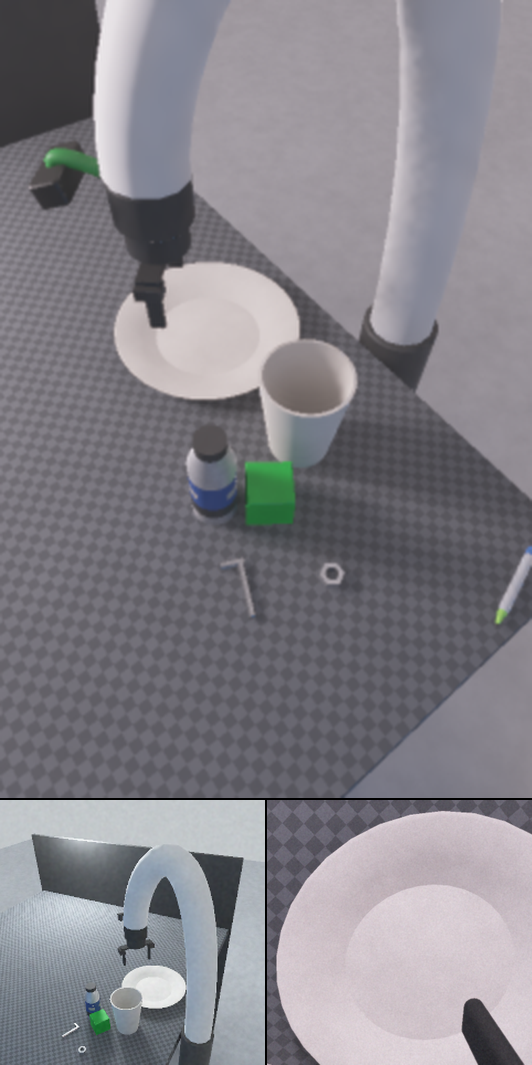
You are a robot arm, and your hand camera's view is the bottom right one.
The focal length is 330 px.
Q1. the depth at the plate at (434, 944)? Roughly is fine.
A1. Estimated at 24 cm.

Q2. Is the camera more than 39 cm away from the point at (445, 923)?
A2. no

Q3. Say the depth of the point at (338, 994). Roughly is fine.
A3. 25 cm, roughly.

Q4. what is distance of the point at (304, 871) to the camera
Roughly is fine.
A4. Roughly 22 cm.

